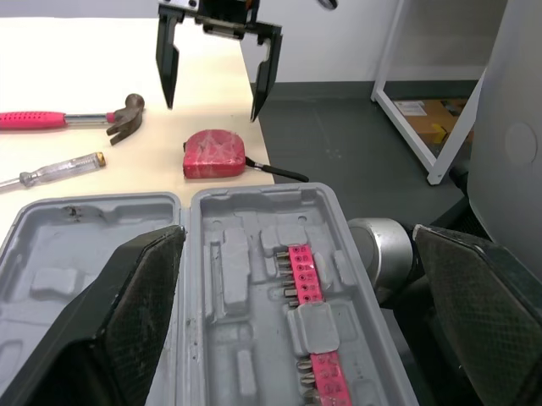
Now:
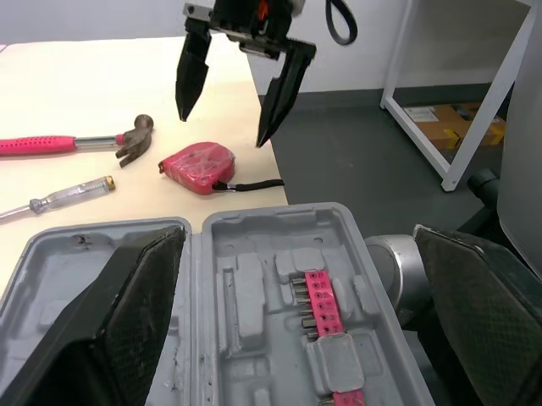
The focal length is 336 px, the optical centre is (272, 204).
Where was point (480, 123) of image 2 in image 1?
[466, 118]
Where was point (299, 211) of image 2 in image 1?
[285, 190]
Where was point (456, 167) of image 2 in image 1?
[441, 162]
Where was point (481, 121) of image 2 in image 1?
[467, 117]
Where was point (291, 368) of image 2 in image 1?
[273, 333]
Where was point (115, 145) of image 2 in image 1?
[106, 123]
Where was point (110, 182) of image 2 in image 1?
[101, 158]
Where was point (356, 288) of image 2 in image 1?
[336, 261]
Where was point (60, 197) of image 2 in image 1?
[50, 171]
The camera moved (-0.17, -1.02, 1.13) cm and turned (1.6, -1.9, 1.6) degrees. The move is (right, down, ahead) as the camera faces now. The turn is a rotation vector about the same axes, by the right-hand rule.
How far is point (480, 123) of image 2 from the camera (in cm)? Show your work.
In image 1: (466, 118)
Lens distortion: small
Without the rotation = (466, 118) rotated by (-1.6, 1.9, -1.6) degrees = (477, 121)
Parallax in x = 477 - 480 = -3 px, too small to triangulate
Depth by eye ≈ 115.8 cm
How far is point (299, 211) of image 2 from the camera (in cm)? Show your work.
In image 1: (285, 190)
Lens distortion: small
Without the rotation = (285, 190) rotated by (-1.6, 1.9, -1.6) degrees = (296, 199)
Parallax in y = 199 - 211 = -12 px
Pixels from centre = 199 - 204 = -5 px
Depth = (focal length · move down - pixels from centre · move ahead) / parallax = (336 · (-1.02) - (-5) · 1.13) / (-12) = (-342.72 - (-5.65)) / (-12) = -337.07 / (-12) = 28.1 cm
